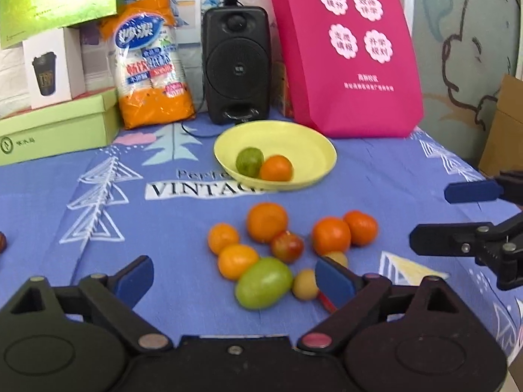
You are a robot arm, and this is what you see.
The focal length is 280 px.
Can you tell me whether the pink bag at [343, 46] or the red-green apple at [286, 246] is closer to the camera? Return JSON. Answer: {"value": "red-green apple"}
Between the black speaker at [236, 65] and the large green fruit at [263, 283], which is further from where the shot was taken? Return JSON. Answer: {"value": "black speaker"}
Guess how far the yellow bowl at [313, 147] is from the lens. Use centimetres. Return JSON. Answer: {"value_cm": 44.8}
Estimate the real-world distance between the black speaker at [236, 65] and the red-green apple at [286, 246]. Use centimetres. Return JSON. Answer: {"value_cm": 36.4}
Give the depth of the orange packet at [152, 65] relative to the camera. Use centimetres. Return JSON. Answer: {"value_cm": 48.7}
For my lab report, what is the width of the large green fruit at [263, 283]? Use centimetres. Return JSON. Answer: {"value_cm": 4.8}
